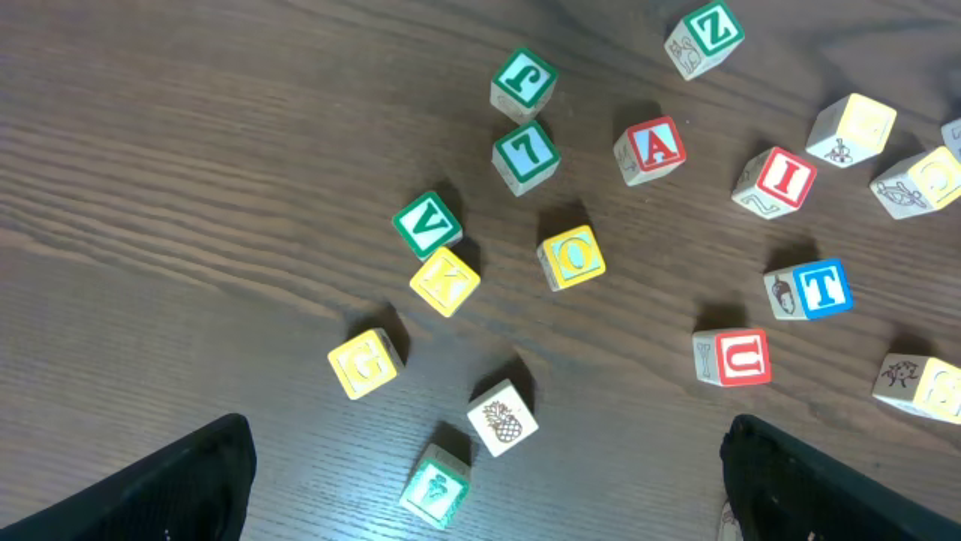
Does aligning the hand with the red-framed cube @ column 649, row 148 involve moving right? Yes.
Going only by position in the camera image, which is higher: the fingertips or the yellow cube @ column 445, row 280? The yellow cube @ column 445, row 280.
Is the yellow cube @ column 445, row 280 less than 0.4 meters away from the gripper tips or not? Yes.
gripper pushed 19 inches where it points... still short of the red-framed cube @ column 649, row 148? No.
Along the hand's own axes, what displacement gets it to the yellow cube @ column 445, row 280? 0.022 meters left, 0.055 meters down, 0.177 meters forward.
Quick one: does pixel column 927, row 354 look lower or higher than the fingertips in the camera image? Higher.
